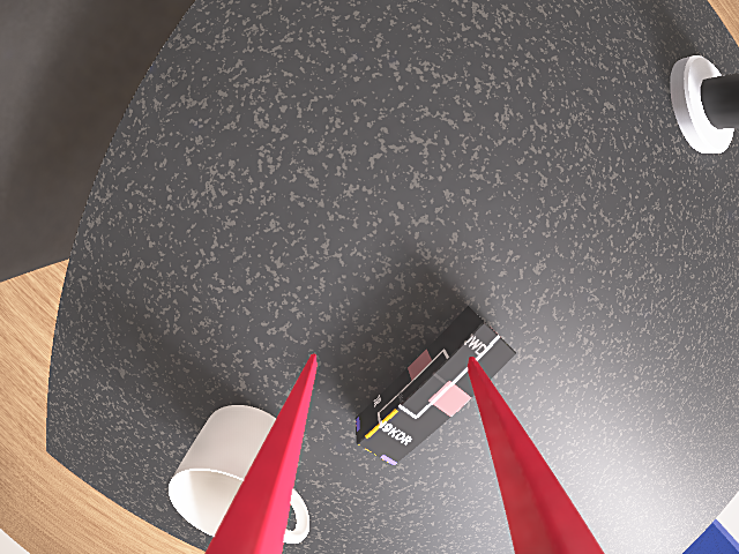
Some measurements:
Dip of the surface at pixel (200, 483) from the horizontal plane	88 deg
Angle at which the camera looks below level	76 deg
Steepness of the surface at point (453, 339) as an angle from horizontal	90 deg
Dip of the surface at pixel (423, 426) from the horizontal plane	0 deg
